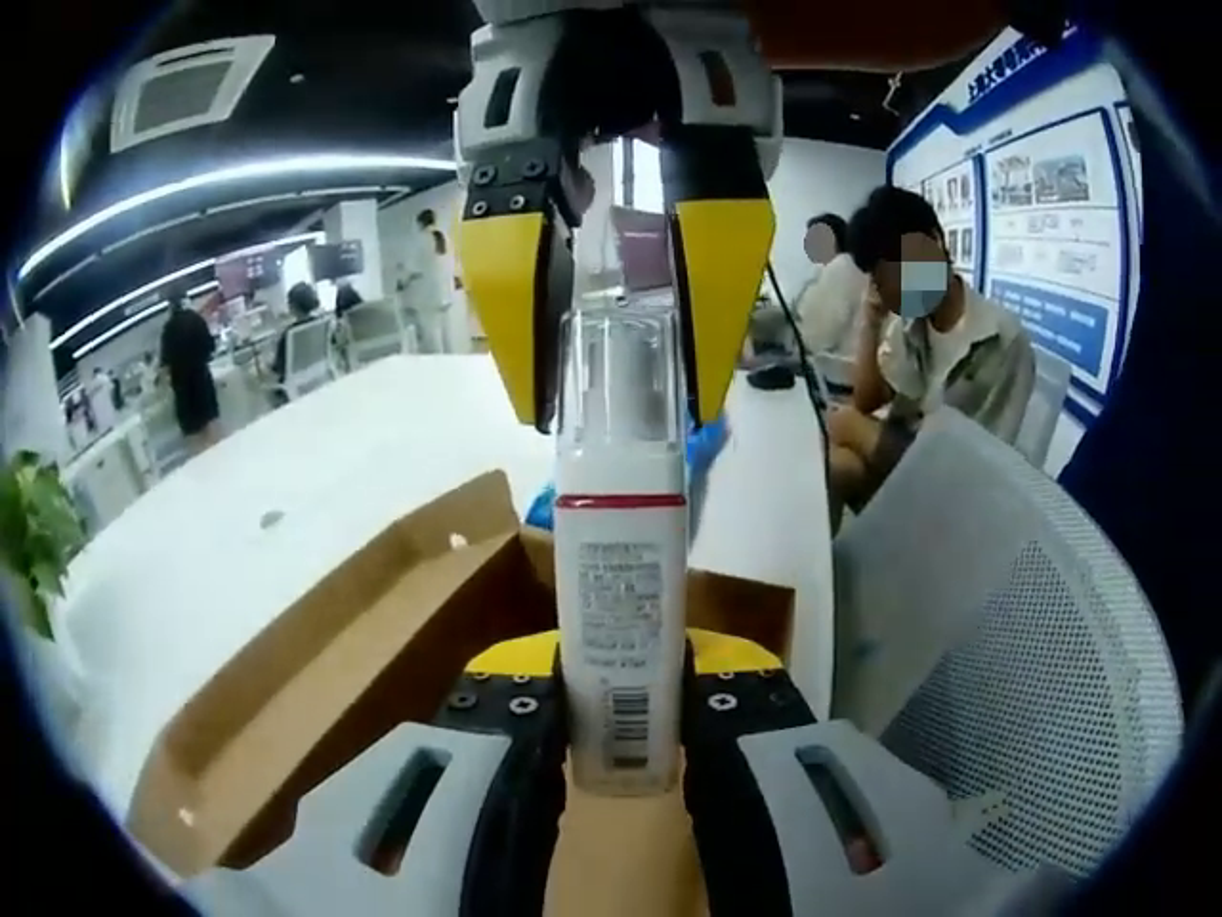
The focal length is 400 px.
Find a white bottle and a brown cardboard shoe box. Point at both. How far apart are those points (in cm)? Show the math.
White bottle: pixel (621, 501), depth ≈ 7.9 cm
Brown cardboard shoe box: pixel (367, 654), depth ≈ 14.9 cm
Difference in the image plane ≈ 15.3 cm
Depth difference = 14.9 - 7.9 = 7.0 cm
Distance = √(difference in the image plane² + depth difference²) = √(15.3² + 7.0²) = 16.8 cm
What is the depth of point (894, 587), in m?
0.233
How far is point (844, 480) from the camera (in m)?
0.876
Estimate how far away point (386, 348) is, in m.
2.651
